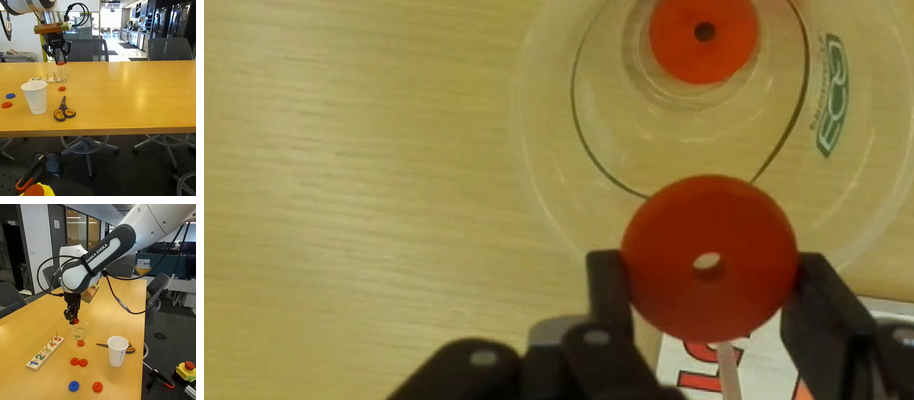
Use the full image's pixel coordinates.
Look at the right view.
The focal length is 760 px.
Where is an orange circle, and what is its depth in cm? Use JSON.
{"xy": [708, 220], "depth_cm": 16.3}
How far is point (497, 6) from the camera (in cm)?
27.5
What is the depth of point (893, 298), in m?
0.305
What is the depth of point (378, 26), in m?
0.281
